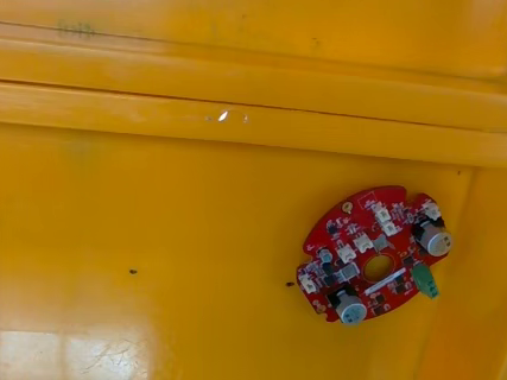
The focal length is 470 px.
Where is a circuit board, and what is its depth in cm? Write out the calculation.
Pixel: (343, 249)
Endpoints: (298, 280), (444, 226)
Size in the image = sqrt((444 - 298)^2 + (280 - 226)^2) = 156 px
Actual size ≈ 8.8 cm
Distance from the camera = focal length * actual size / size in the image = 470 * 8.8 / 156 = 26.5 cm
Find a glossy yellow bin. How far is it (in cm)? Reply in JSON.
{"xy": [150, 107], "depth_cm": 18.1}
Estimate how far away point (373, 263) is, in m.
0.28
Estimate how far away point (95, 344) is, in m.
0.29
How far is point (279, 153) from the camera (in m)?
0.26
